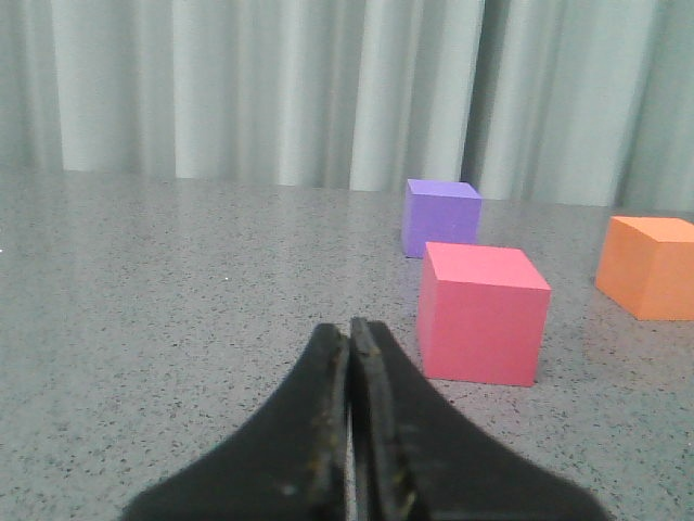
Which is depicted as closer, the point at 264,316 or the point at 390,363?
the point at 390,363

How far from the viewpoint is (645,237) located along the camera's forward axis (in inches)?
15.24

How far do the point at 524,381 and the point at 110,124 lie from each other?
0.608 metres

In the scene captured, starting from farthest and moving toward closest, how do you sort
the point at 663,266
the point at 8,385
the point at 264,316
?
1. the point at 663,266
2. the point at 264,316
3. the point at 8,385

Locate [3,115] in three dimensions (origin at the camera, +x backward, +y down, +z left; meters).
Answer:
(-0.681, -0.153, 0.438)

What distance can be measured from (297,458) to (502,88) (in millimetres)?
674

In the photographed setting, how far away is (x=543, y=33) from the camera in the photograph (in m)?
0.667

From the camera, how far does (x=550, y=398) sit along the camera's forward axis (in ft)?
0.948

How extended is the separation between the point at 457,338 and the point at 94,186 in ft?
1.672

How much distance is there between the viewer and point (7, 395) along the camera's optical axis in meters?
0.260

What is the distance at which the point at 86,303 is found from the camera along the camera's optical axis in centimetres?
35.5

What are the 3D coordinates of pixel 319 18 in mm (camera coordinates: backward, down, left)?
(-651, -265, 35)

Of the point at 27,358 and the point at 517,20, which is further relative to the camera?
the point at 517,20

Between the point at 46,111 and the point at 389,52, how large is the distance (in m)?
0.444

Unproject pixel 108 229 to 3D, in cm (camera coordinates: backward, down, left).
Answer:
(-49.4, -0.6, 22.1)

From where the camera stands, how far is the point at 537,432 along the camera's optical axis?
262 millimetres

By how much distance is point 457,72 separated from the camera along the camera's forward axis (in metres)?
0.666

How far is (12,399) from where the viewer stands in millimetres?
257

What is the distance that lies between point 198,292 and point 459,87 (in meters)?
0.443

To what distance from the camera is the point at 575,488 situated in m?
0.061

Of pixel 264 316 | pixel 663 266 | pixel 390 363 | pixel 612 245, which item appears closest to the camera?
pixel 390 363

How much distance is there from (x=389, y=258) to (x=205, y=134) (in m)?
0.348

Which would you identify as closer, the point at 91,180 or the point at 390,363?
the point at 390,363
